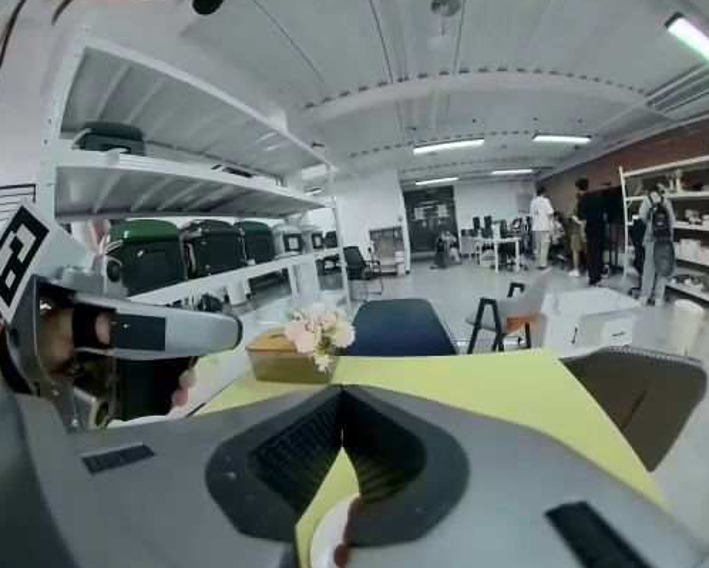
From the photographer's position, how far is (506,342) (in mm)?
1778

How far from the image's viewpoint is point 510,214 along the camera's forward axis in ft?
15.728

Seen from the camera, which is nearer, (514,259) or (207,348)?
(207,348)

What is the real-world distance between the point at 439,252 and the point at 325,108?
431.9 cm

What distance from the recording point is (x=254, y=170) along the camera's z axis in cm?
169.7

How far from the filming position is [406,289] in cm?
400.7

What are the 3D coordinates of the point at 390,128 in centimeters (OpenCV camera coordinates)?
(63.2, -258.2, 311.9)

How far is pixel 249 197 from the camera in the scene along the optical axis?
1.139 meters

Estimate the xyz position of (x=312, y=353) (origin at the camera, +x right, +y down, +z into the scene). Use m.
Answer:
(-0.082, 0.139, 0.412)

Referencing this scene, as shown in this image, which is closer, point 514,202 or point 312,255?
point 312,255

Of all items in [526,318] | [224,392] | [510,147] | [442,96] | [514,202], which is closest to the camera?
[224,392]

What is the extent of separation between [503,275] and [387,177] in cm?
346.2

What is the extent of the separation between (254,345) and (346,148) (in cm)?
430.3

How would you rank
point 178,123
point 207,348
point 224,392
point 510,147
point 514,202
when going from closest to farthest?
point 207,348 → point 224,392 → point 178,123 → point 510,147 → point 514,202

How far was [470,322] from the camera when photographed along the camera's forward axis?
1391 millimetres

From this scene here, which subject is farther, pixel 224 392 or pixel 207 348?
pixel 224 392

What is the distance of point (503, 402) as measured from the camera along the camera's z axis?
0.334 meters

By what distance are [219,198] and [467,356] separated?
1.342m

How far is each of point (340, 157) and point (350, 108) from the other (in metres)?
1.708

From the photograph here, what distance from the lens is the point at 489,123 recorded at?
112.04 inches

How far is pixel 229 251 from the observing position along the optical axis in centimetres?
87.6

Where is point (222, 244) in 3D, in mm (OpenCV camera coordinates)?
(-576, -175, 840)

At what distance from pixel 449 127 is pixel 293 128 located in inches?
105.86
